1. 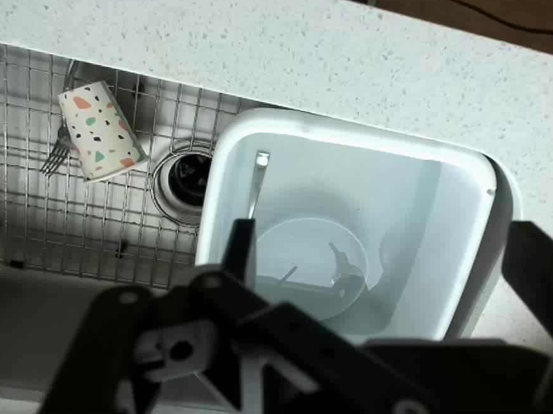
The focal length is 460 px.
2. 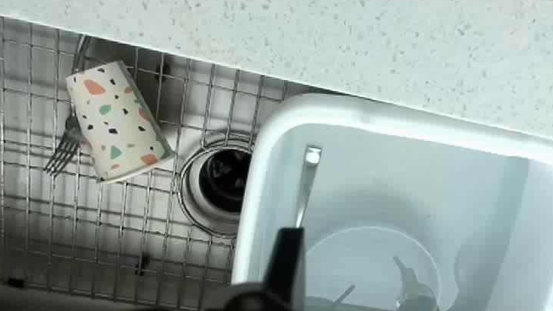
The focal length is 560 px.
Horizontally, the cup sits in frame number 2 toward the left.
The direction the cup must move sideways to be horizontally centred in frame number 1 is right.
